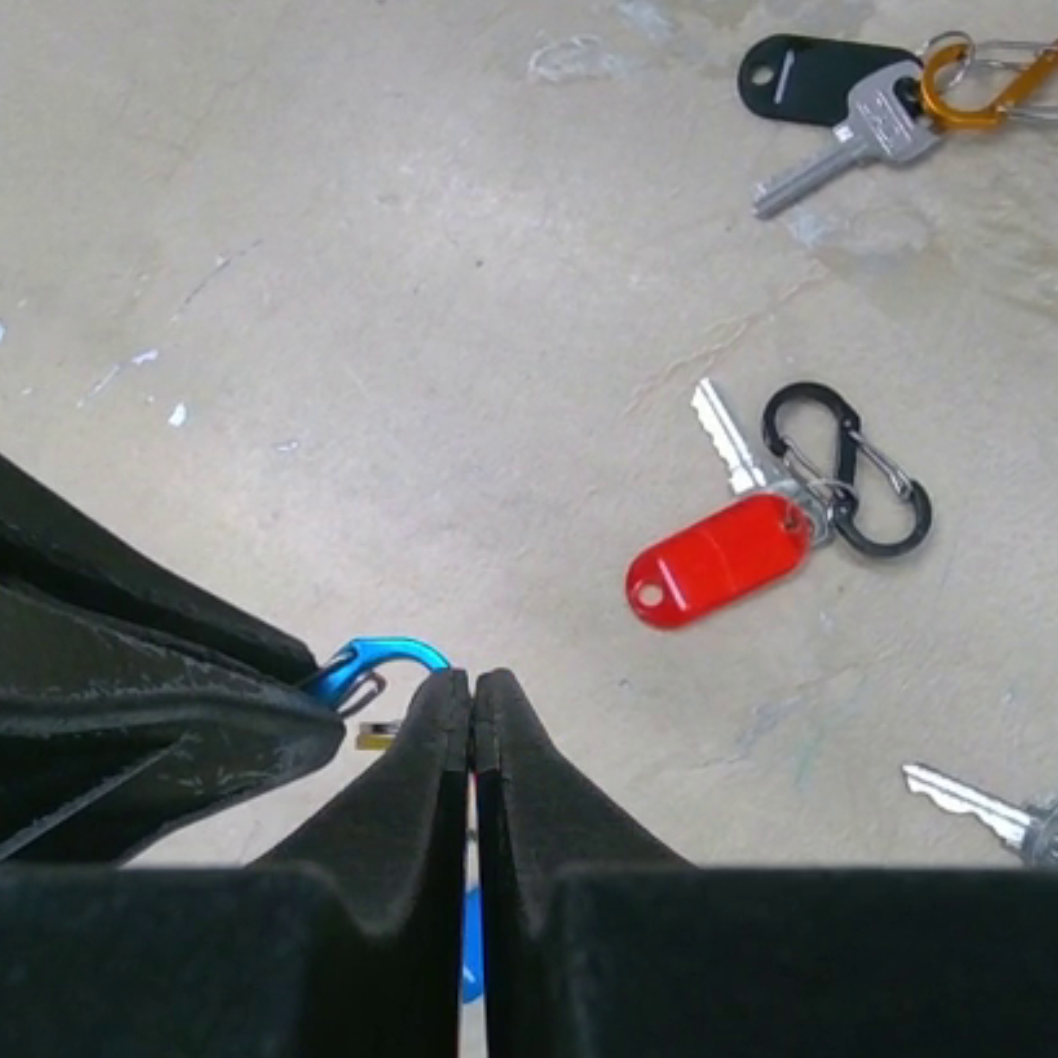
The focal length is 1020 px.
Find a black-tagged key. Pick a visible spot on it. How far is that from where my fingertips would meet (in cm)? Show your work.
Where the fingertips would meet: pixel (472, 690), depth: about 15.0 cm
Black-tagged key: pixel (800, 78), depth: about 26.7 cm
Forward = object depth - fingertip depth = 26.7 - 15.0 = 11.7 cm
Right of the fingertips: about 8.6 cm
Down from the fingertips: about -14.9 cm
Straight-line distance = sqrt(forward^2 + right^2 + down^2) = sqrt(11.7^2 + 8.6^2 + (-14.9)^2) = 20.8 cm
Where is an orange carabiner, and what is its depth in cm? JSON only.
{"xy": [1036, 71], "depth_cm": 25.2}
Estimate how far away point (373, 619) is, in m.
0.283
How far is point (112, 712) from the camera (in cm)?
10.3
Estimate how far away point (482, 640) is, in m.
0.275
